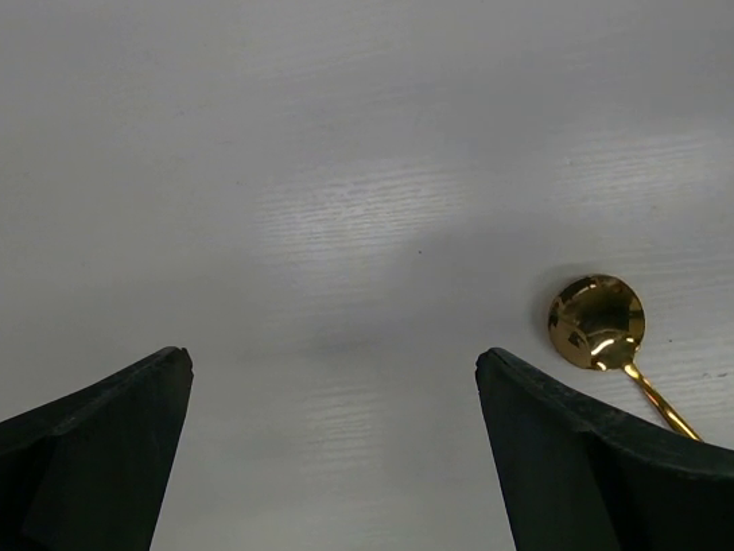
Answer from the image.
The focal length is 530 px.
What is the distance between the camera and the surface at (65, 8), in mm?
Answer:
249
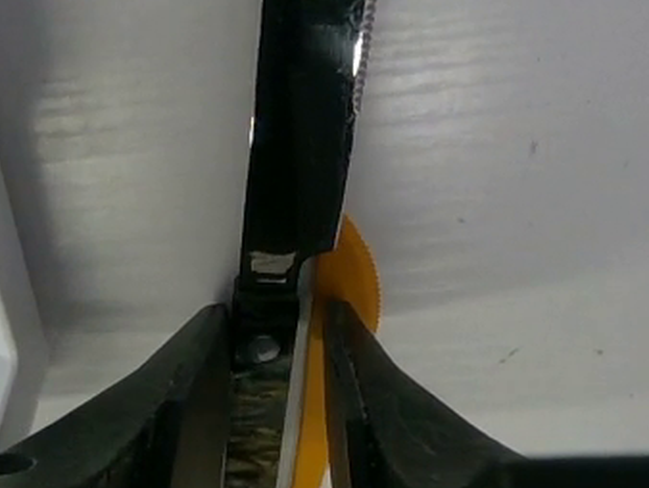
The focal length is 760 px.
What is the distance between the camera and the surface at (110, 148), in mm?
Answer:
129
